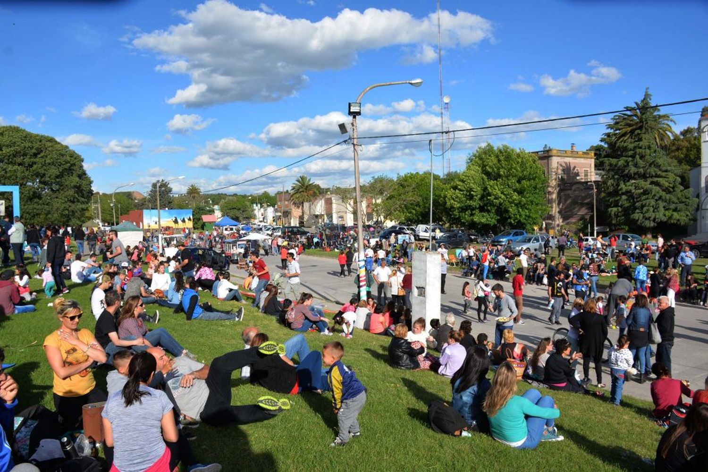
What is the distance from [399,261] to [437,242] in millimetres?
17729

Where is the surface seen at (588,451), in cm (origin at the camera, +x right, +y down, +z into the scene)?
(270, 248, 587)

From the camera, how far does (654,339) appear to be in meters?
9.65

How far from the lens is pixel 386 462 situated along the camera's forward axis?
204 inches

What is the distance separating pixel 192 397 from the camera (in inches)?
236

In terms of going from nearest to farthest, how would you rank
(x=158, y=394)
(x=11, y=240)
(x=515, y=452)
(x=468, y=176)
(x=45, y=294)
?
1. (x=158, y=394)
2. (x=515, y=452)
3. (x=45, y=294)
4. (x=11, y=240)
5. (x=468, y=176)

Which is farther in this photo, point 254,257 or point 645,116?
point 645,116

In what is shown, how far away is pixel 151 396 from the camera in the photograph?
402cm

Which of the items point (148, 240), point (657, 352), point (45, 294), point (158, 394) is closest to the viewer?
point (158, 394)

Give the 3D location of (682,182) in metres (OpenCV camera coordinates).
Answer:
(35.24, -5.69, 54.56)

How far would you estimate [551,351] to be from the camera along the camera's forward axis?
9070 mm

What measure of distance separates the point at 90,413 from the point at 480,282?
1211 cm

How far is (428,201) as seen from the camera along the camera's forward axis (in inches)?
2457

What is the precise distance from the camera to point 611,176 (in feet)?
166

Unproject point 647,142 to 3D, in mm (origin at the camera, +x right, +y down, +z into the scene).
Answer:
(28153, -8946, 48844)

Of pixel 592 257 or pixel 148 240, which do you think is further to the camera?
pixel 148 240

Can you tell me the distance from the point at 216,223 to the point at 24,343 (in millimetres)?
41960

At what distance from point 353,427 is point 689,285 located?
57.2 feet

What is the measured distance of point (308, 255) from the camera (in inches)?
1528

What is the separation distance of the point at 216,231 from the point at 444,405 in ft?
198

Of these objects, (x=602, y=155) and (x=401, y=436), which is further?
(x=602, y=155)

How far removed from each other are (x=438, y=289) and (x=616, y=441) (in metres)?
7.06

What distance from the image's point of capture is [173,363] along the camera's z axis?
648 centimetres
